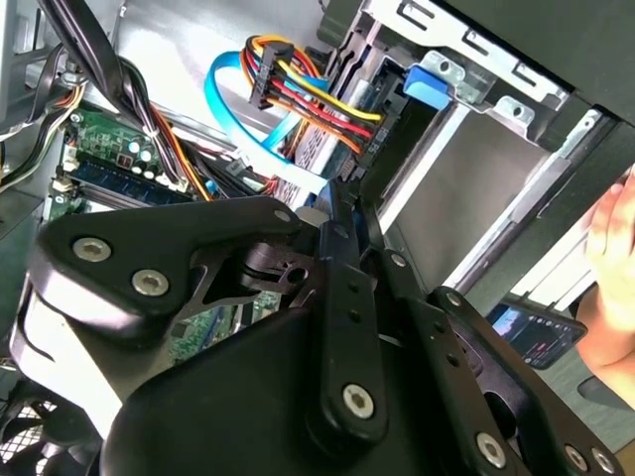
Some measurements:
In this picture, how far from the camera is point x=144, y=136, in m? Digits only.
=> 0.288
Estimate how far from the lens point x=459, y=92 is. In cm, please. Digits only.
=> 14.8
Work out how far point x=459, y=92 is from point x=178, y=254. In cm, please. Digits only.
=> 12.2
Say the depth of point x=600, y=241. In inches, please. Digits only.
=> 14.2
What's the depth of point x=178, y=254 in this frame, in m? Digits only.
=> 0.079
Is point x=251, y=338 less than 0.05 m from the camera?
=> no
